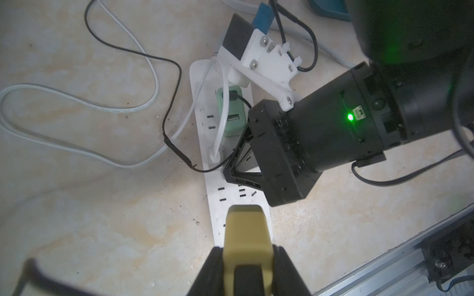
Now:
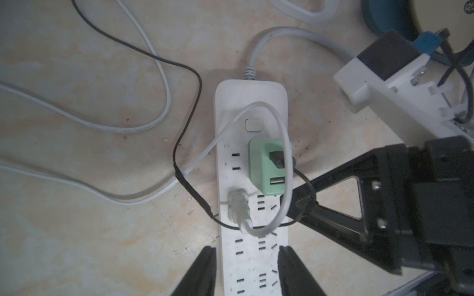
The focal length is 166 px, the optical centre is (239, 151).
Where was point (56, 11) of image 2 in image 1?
[77, 35]
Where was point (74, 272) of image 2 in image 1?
[91, 228]
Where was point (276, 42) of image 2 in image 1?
hidden
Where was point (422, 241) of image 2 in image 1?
moved
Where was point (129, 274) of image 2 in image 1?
[135, 230]
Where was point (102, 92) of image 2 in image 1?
[108, 85]
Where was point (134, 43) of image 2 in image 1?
[129, 48]
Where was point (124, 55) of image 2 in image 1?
[123, 57]
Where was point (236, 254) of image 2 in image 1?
[220, 200]
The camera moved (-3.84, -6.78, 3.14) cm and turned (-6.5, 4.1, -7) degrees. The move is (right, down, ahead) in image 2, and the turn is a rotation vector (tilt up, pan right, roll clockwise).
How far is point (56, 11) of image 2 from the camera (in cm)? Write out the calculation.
Same point in image 1: (77, 35)
Lens distortion: small, but non-square pixels can throw off triangulation
Depth ≈ 13.6 cm
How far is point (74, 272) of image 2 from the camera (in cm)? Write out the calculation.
Same point in image 1: (91, 228)
Lens distortion: small, but non-square pixels can throw off triangulation
Depth ≈ 15.7 cm
